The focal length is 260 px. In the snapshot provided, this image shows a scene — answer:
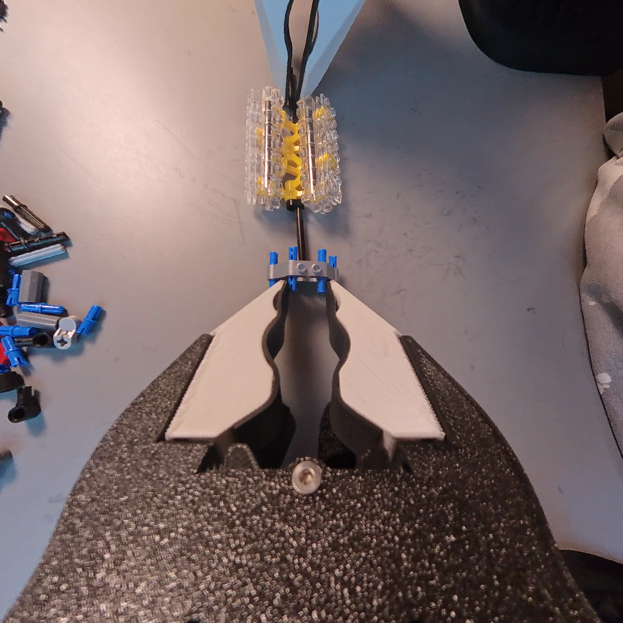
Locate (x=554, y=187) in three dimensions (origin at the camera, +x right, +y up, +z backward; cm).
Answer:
(20.3, 10.4, -21.8)

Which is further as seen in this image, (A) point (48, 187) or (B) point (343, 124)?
(B) point (343, 124)

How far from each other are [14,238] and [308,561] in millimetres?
195

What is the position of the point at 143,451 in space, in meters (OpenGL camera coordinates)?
(-0.038, -0.032, -0.060)

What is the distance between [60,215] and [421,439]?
7.92 inches

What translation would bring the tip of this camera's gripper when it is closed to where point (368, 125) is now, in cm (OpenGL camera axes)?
(4.2, 12.2, -4.0)

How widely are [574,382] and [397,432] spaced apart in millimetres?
213

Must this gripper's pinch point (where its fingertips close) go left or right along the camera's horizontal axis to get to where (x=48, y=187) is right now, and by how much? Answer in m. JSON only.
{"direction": "left", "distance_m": 0.145}

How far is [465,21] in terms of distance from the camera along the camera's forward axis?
228 millimetres

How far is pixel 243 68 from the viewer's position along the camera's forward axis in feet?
0.59

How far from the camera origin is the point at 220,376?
0.259 feet

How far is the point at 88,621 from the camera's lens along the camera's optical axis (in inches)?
1.43

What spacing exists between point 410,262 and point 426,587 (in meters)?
0.17

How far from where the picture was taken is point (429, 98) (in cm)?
20.8

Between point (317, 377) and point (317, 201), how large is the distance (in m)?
0.10

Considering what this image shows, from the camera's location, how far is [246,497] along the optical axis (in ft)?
0.16

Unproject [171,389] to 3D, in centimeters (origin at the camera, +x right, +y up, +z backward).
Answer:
(-4.0, -2.2, -7.5)

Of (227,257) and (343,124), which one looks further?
(343,124)

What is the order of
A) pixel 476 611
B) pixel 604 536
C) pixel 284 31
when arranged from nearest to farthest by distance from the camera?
pixel 476 611 < pixel 284 31 < pixel 604 536

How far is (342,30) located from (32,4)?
7.43 inches

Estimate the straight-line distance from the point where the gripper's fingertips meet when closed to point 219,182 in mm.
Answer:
89

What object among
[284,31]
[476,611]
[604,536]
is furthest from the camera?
[604,536]

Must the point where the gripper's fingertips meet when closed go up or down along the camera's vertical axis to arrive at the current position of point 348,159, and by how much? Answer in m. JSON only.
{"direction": "up", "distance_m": 0.093}

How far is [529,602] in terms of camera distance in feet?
0.12

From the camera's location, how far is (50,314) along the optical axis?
0.14 metres

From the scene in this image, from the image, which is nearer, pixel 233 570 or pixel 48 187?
pixel 233 570

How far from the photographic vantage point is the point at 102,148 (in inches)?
6.04
